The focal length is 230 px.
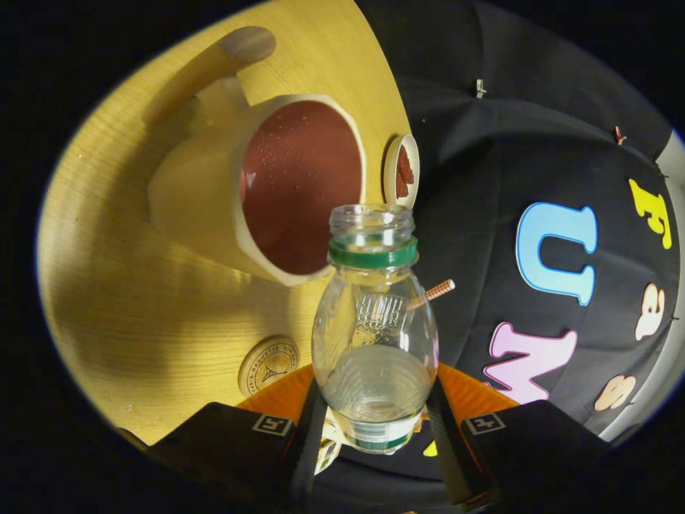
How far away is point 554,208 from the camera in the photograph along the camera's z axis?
0.46 metres

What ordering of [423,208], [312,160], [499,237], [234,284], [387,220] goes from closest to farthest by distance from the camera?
1. [387,220]
2. [312,160]
3. [234,284]
4. [499,237]
5. [423,208]

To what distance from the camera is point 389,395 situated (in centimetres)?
8.3

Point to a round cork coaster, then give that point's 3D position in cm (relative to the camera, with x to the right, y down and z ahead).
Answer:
(267, 365), at (-8.1, 12.3, 20.6)

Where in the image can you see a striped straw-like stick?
(439,290)

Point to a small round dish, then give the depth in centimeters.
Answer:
(402,171), 47.2 centimeters

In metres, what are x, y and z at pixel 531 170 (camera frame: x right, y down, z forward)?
(0.586, -0.337, 0.517)

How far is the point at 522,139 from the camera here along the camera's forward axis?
1.788 feet

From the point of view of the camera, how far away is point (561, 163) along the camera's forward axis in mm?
465

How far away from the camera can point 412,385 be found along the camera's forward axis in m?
0.08

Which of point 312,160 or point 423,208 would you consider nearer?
point 312,160

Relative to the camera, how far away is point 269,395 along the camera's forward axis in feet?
0.30

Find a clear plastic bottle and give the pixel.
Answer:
[373,335]

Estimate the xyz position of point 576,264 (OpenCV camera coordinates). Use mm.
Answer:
(648, 14, 408)

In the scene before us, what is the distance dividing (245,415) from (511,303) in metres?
0.63

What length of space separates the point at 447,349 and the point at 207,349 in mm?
566

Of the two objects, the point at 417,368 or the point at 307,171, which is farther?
the point at 307,171

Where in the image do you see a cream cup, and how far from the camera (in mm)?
(250, 192), 137 mm

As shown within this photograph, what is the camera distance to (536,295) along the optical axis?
17.72 inches

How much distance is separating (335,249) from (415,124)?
894 mm

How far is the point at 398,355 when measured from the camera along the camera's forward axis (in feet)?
0.27

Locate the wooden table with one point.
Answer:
(130, 298)

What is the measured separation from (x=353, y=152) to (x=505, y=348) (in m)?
0.64
